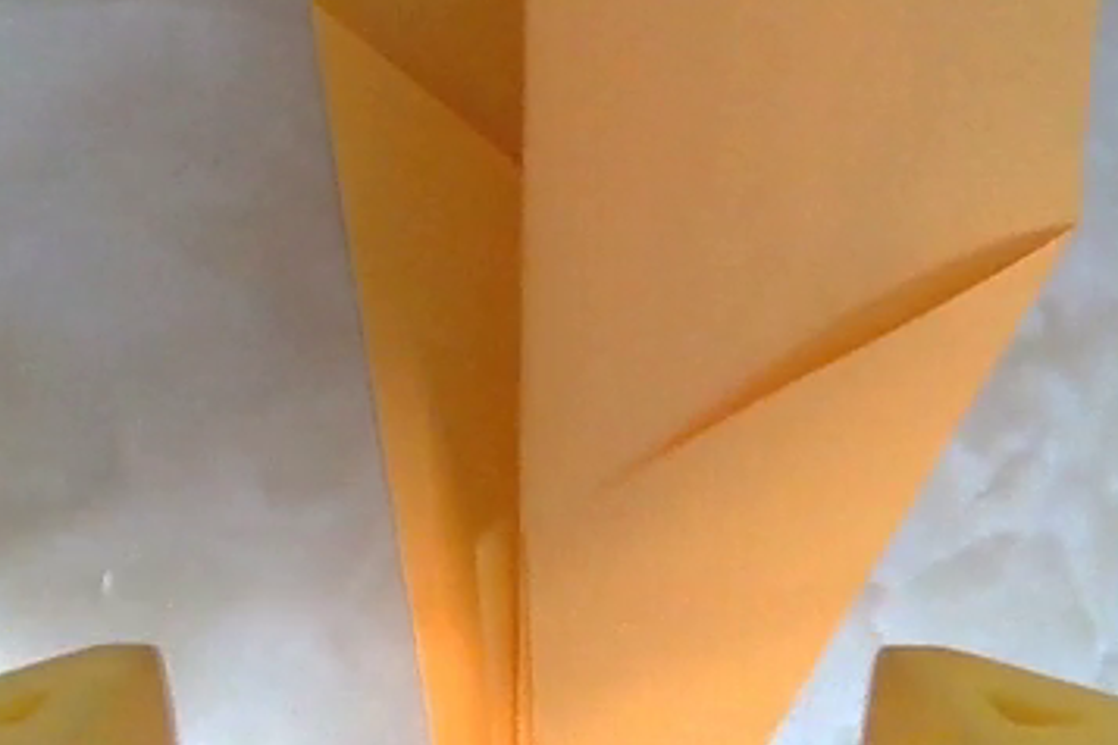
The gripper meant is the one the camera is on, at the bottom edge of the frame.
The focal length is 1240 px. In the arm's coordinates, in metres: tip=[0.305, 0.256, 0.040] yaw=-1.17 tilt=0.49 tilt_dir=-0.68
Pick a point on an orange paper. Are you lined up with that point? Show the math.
Orange paper: pixel (765, 107)
Going straight down, the gripper lands at: (371, 526)
Error right in the picture ≈ 0.040 m
Error up in the picture ≈ 0.041 m
Picture right, in the arm's axes = (cos(yaw), sin(yaw)) = (cos(-1.17), sin(-1.17)) = (0.390, -0.921)
Picture up, in the arm's axes = (-sin(yaw), cos(yaw)) = (0.921, 0.390)
Move = error right * picture right + error up * picture up = 0.040 * (0.390, -0.921) + 0.041 * (0.921, 0.390) = (0.053, -0.021) m
Goal = tip + move = (0.305, 0.256) + (0.053, -0.021) = (0.358, 0.235) m
Length of the move = sqrt(0.053^2 + (-0.021)^2) = 0.057 m
Lined up (within 0.02 m)? 0.057 >= 0.02, so no
